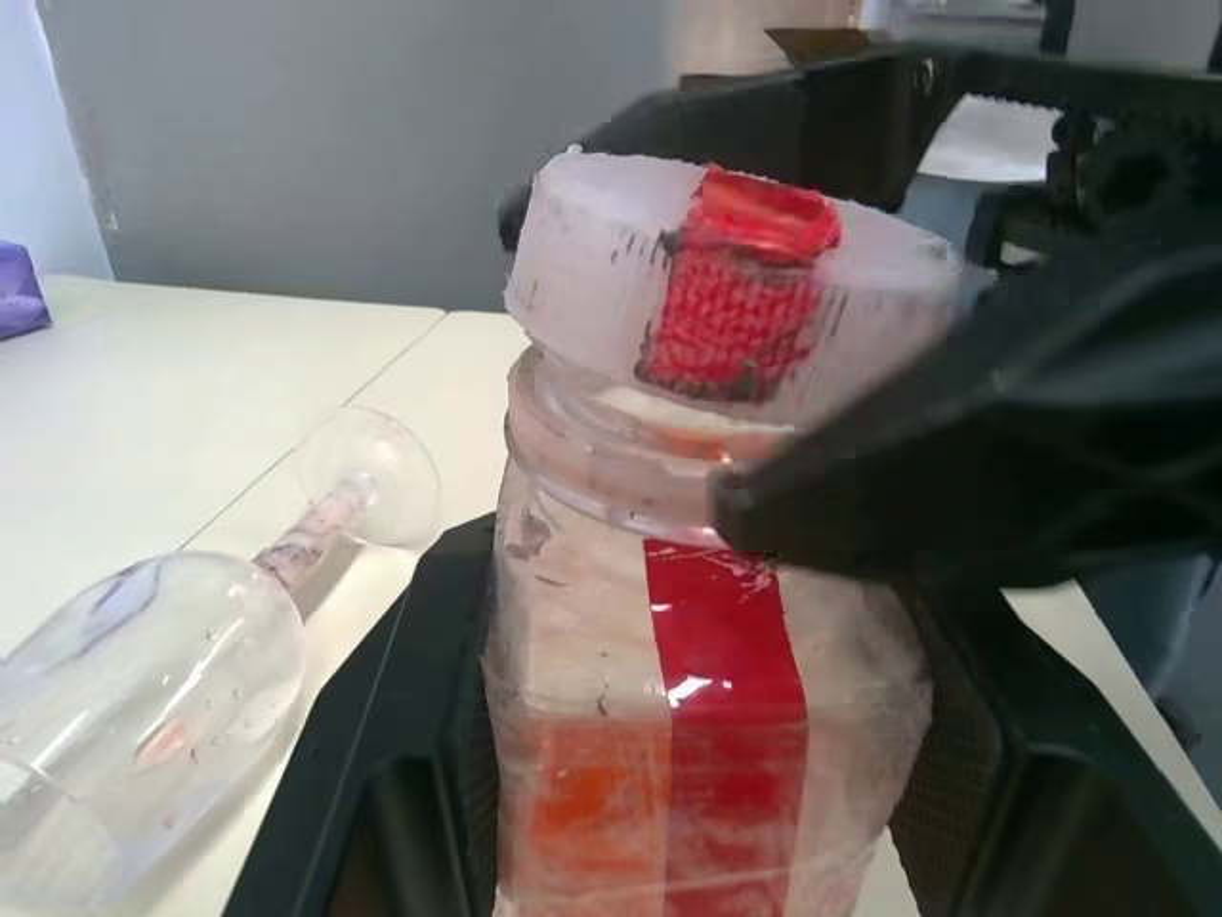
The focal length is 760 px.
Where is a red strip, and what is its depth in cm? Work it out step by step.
Position in the image: (732, 677)
Opposite edges: (672, 731), (805, 723)
Size in the image = √((805 - 672)² + (731 - 723)²) = 133 px
Physical size ≈ 1.1 cm
Distance = focal length · physical size / size in the image = 760 · 1.1 / 133 = 6.3 cm
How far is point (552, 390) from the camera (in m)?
0.064
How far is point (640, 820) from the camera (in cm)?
6.5
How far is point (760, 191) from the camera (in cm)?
5.8
